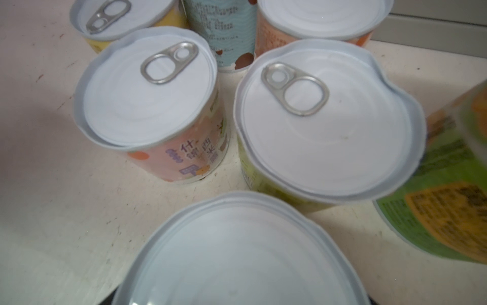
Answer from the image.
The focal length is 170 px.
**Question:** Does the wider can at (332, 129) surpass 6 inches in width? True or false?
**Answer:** False.

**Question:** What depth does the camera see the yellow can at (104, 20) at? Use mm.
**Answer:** Approx. 113 millimetres.

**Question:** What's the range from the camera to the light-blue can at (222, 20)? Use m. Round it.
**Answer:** Approx. 0.12 metres.

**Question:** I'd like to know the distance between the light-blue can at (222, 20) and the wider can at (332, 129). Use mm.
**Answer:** Approx. 108 millimetres.

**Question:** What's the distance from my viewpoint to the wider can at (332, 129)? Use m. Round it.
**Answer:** Approx. 0.07 metres.

